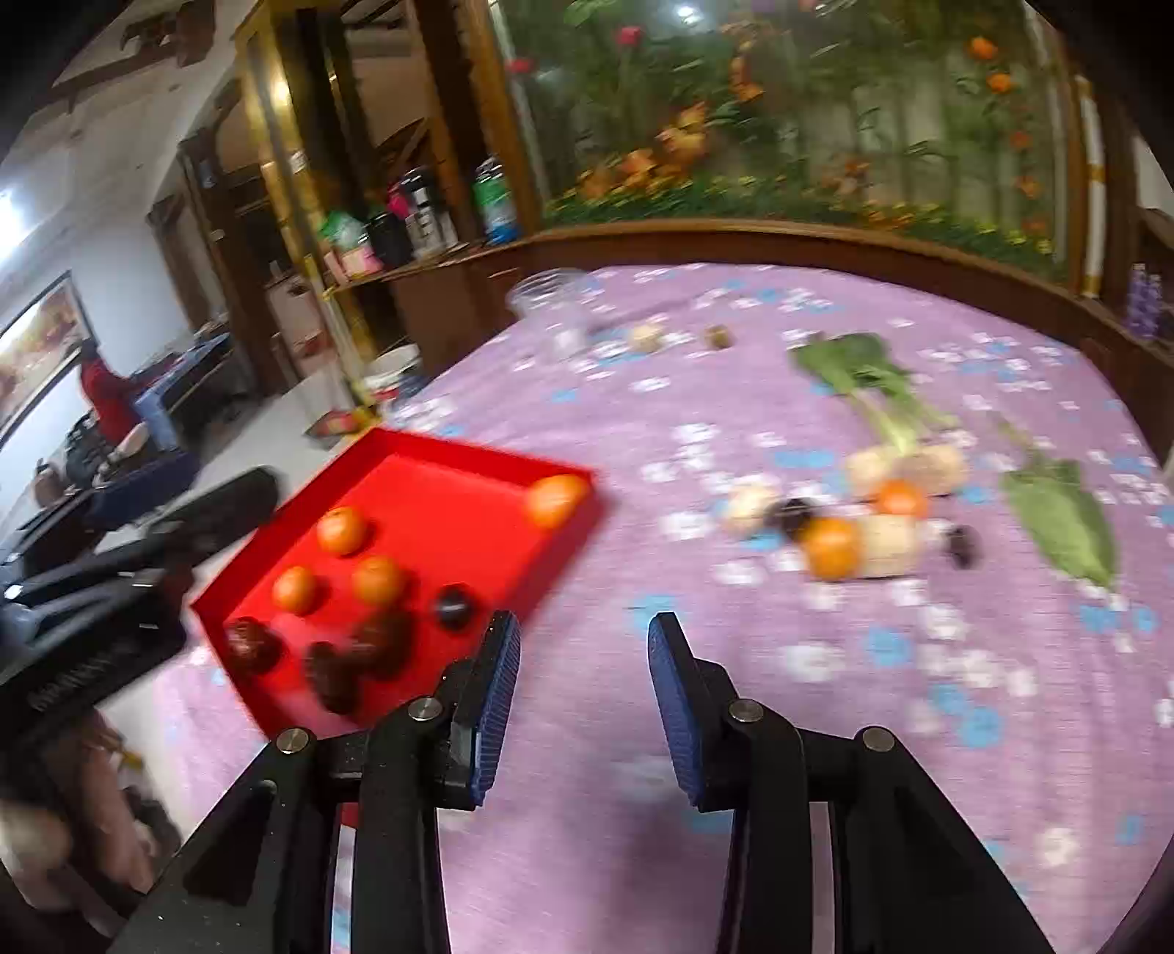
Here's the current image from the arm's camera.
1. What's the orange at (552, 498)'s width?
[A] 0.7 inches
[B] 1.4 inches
B
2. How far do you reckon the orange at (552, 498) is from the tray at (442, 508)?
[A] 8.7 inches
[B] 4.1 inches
B
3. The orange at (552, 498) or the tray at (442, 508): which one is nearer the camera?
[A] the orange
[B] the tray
A
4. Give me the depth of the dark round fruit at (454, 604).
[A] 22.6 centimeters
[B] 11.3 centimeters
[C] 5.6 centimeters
A
